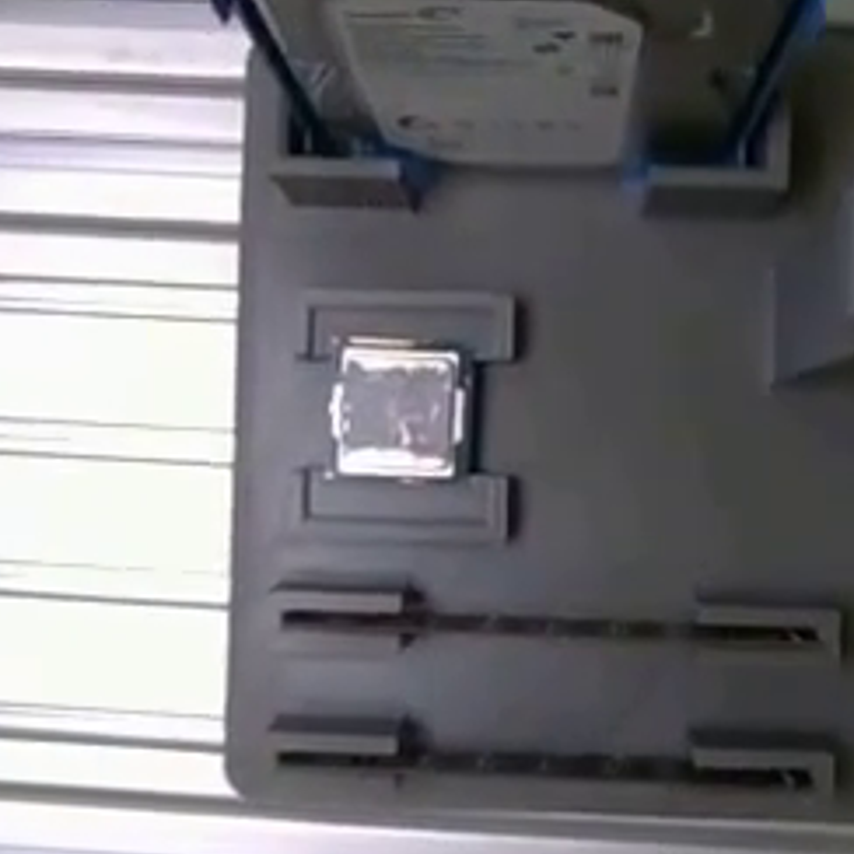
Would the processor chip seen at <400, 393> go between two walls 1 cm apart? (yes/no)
no
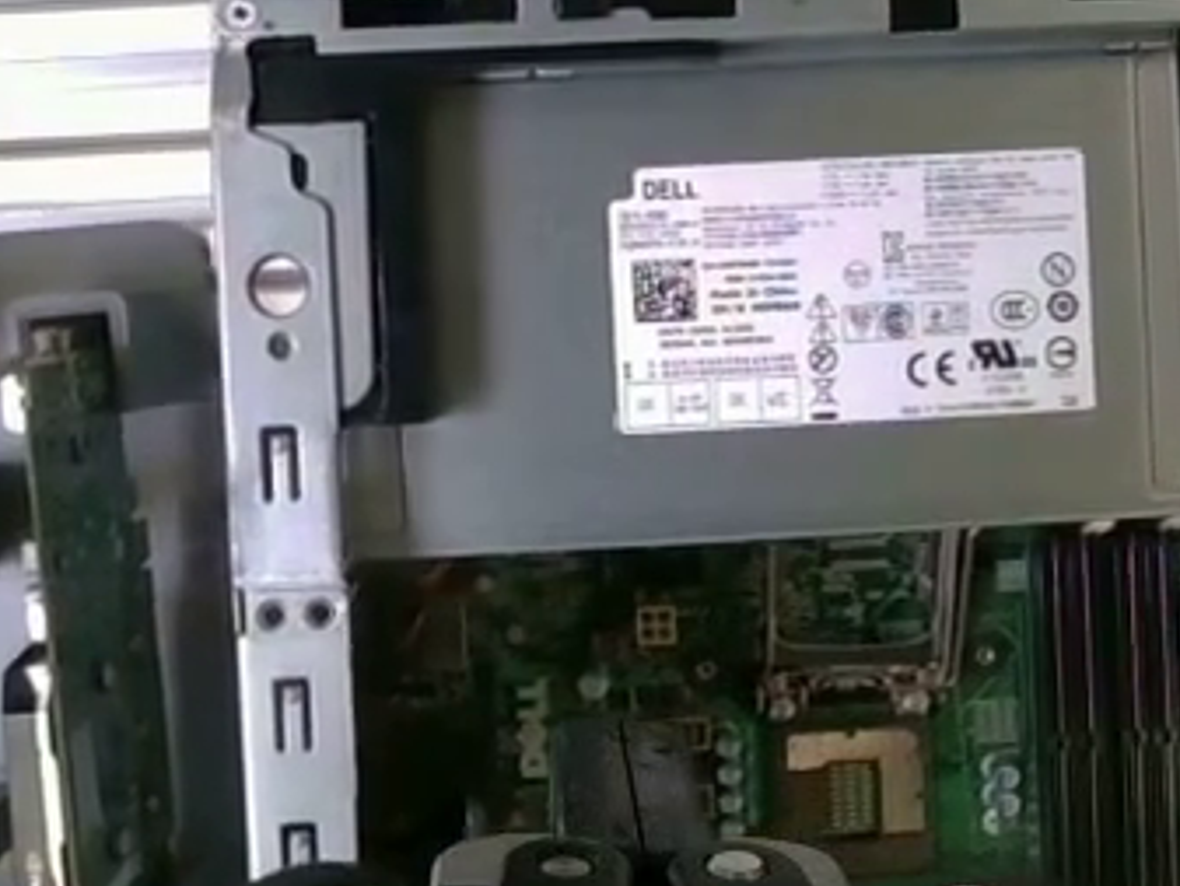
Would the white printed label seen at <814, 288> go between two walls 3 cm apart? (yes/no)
no
